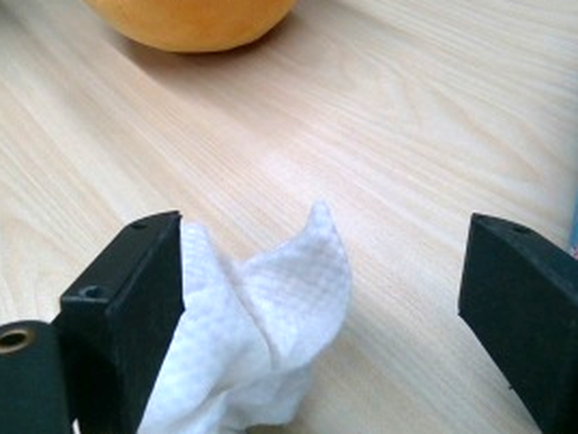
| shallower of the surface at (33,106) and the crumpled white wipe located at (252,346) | crumpled white wipe located at (252,346) |
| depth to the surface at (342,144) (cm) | 20.7 |
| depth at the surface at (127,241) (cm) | 8.4 |
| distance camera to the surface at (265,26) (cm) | 23.7 |
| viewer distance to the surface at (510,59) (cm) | 23.6 |
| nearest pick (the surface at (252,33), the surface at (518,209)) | surface at (518,209) |
